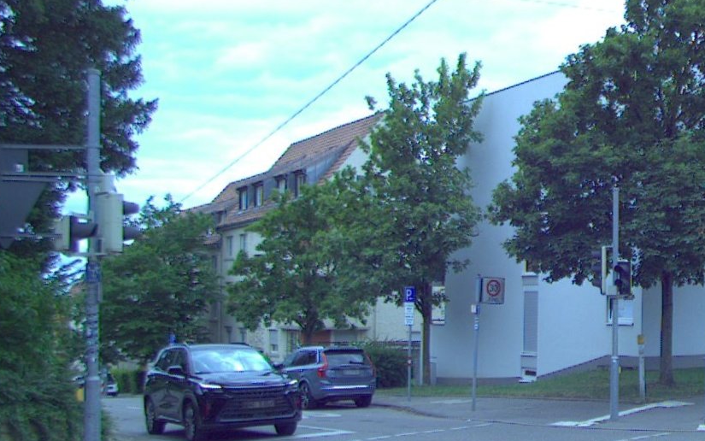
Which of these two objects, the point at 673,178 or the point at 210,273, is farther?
the point at 210,273

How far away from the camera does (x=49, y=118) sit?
13.8 metres

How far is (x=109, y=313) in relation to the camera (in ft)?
191

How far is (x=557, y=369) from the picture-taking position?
80.5 ft

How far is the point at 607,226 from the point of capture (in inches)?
716

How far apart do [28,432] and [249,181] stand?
1868 inches

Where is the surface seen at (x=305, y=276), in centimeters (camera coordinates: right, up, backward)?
(-192, -240, -3866)

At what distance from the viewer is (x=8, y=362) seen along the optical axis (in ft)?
38.3

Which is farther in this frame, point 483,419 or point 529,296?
point 529,296

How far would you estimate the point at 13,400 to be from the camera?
36.9 feet

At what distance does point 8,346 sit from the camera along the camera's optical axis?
38.4 feet

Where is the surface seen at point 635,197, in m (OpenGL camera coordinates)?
(6.16, 0.55, -17.83)

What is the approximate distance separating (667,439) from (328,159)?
132 feet

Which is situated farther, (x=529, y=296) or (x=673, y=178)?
(x=529, y=296)

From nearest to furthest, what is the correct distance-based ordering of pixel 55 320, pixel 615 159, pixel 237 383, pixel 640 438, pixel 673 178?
pixel 640 438 < pixel 55 320 < pixel 237 383 < pixel 673 178 < pixel 615 159

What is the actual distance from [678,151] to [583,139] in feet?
7.18

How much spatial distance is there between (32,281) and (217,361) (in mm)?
4006

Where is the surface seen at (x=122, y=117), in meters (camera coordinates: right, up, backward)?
(-3.79, 1.64, -16.02)

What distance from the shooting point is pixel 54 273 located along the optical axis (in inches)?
471

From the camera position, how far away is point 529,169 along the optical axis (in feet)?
58.8

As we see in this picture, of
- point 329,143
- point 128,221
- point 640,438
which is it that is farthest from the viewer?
point 329,143

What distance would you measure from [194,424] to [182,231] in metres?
44.6

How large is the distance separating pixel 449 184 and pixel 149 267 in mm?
24213
